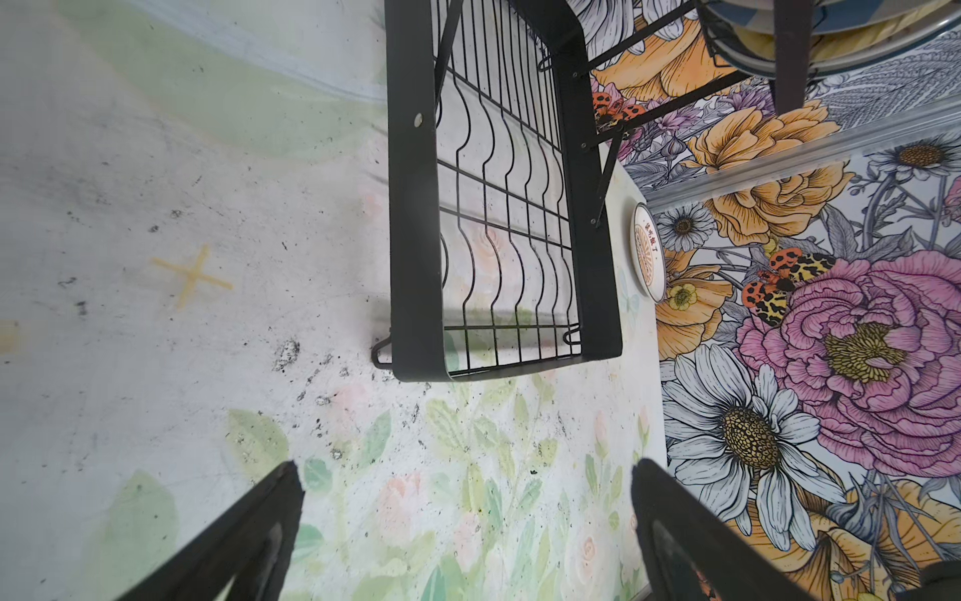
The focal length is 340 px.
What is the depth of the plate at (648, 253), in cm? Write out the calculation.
True span ≈ 19.3 cm
Edge pixels: (641, 204), (654, 300)
Apparent span = √((654 - 641)² + (300 - 204)²) = 97 px
Distance = focal length × true span / apparent span = 340 × 19.3 / 97 = 67.6 cm
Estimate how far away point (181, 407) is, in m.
0.159
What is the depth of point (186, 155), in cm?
17.4
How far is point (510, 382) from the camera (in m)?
0.339
